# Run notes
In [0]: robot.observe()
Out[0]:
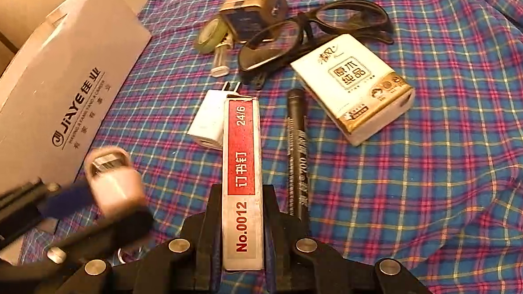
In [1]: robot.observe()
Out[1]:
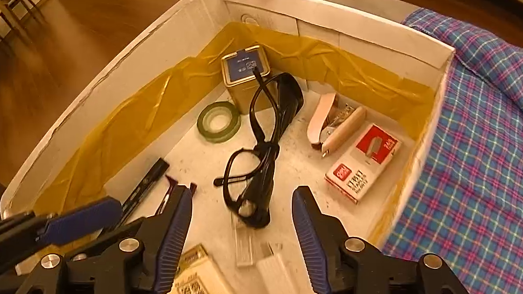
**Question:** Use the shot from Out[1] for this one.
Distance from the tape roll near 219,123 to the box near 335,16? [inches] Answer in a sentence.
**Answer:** The tape roll near 219,123 lies at a distance from the box near 335,16 of about 6.5 in.

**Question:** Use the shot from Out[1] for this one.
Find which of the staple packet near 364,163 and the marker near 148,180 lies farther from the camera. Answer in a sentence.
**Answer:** From the camera's viewpoint, the farther of the staple packet near 364,163 and the marker near 148,180 is the marker.

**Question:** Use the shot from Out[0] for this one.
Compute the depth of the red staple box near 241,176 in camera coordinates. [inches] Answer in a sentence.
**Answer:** The red staple box near 241,176 sits 3.9 in from the camera.

